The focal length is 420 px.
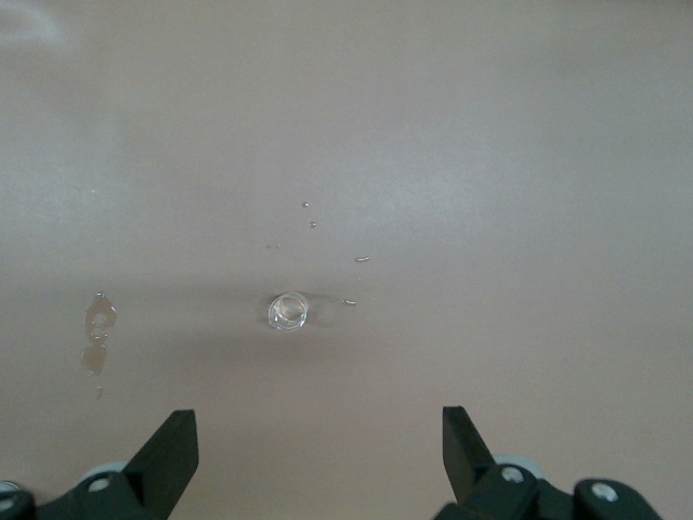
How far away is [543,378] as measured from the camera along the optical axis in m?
0.643

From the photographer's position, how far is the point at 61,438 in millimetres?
641

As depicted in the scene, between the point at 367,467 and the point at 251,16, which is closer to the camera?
the point at 251,16

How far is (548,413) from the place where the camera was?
0.647m

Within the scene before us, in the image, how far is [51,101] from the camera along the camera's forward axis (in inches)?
23.70

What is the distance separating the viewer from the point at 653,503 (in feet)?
2.163

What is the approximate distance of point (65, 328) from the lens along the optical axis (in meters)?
0.628

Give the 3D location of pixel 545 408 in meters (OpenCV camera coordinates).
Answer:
(0.305, 0.229, 0.647)

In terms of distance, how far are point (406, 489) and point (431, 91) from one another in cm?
60.8

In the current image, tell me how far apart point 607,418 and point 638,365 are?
95 millimetres

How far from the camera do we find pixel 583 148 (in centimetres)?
61.9

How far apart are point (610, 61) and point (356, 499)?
0.768 metres

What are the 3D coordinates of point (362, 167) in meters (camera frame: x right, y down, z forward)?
(0.020, -0.138, 0.615)

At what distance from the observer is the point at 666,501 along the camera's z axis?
0.660 metres

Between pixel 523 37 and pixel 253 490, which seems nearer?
pixel 523 37

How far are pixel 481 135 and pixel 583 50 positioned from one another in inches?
7.67

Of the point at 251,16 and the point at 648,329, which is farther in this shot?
the point at 648,329

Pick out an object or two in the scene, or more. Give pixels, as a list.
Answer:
- glass cup (288, 311)
